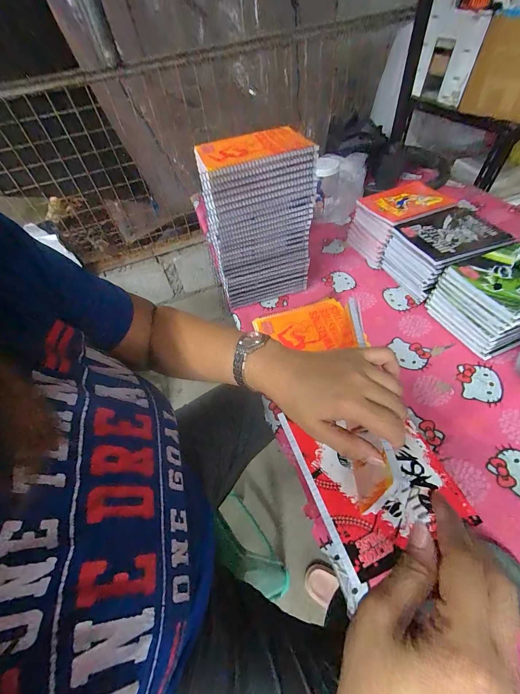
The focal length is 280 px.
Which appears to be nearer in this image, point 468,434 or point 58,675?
point 58,675

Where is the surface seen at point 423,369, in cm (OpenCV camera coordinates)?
(31.7, 4.4, 54.7)

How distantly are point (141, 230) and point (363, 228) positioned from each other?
2.862 ft

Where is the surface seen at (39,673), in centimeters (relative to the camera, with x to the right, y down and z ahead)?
(-10.4, 15.4, 13.4)

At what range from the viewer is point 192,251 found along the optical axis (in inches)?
48.62

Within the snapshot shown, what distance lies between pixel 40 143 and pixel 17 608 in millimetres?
1164

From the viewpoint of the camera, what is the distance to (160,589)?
0.634ft

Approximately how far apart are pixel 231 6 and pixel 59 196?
139.2cm

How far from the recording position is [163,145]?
106.3cm

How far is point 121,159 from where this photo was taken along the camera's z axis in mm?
964

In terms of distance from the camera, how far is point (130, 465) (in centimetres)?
22.2

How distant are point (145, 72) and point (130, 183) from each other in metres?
0.32

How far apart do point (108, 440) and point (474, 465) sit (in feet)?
1.68

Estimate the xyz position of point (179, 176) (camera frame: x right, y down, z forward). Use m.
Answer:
(-0.323, -0.682, 1.131)

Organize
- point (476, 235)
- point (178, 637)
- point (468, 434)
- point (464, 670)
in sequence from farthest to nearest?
point (476, 235) → point (468, 434) → point (178, 637) → point (464, 670)

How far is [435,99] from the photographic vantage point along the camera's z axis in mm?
1018

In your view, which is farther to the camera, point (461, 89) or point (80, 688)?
point (461, 89)

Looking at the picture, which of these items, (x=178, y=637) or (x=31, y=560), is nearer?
(x=31, y=560)

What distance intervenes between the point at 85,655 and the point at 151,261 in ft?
4.17

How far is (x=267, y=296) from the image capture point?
702 mm

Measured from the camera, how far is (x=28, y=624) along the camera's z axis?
0.462ft

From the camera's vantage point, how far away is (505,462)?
17.16 inches

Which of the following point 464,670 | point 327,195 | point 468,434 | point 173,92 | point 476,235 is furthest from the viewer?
point 173,92
